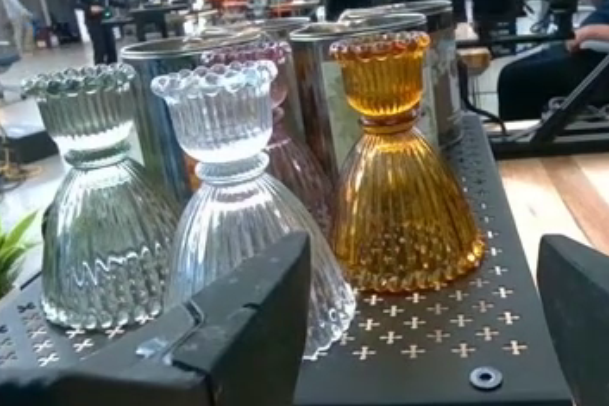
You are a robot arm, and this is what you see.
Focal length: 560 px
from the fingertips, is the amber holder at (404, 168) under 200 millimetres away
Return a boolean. true
